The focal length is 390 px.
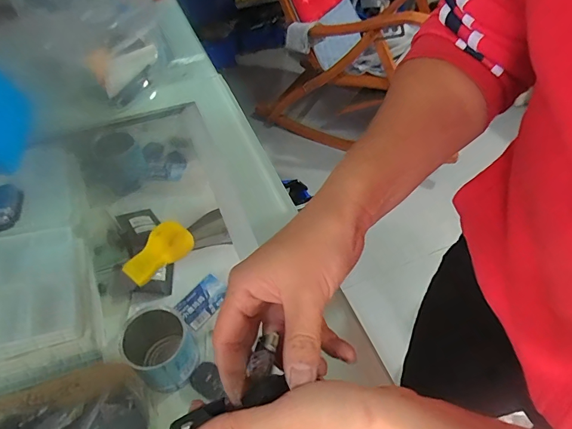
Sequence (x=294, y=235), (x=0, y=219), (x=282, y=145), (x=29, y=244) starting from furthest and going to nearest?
1. (x=282, y=145)
2. (x=29, y=244)
3. (x=0, y=219)
4. (x=294, y=235)

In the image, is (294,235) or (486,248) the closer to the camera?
(294,235)

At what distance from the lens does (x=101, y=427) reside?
1.490ft

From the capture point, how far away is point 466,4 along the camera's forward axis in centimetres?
26.1

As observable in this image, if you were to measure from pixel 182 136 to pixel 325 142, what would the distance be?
103.9 cm

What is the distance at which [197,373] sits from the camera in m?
0.547

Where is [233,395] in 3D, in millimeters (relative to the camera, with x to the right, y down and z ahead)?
(-29, 98, 211)

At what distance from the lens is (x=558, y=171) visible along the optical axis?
0.578ft

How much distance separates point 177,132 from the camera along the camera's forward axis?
2.721 feet

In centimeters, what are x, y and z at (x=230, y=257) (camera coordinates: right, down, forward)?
(-9.6, 7.5, 67.4)

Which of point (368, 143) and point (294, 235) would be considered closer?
point (294, 235)

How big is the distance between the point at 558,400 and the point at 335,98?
1.727 metres

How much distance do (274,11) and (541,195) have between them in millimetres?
2151

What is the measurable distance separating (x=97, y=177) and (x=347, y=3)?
1422 millimetres

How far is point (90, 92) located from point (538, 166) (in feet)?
1.521

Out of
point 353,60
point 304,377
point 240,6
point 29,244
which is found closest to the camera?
point 304,377

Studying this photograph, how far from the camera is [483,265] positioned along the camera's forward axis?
288 millimetres

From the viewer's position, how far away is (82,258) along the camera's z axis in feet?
1.854

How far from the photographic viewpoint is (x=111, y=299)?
24.83 inches

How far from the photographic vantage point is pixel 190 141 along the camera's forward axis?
83.5 centimetres

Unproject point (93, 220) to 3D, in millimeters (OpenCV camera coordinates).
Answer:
(-343, 10, 696)

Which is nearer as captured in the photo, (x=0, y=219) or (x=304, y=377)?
(x=304, y=377)
